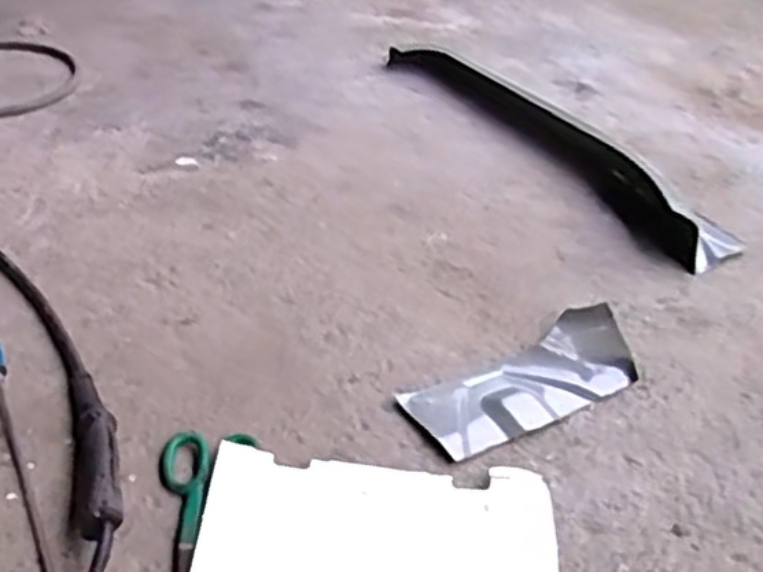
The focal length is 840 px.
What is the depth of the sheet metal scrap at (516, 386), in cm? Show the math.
Edge pixels: (422, 431), (621, 334)
Physical size ≈ 26.5 cm
Apparent size = √((621 - 422)² + (431 - 334)²) = 221 px
Distance from the camera = focal length × physical size / apparent size = 840 × 26.5 / 221 = 100.7 cm
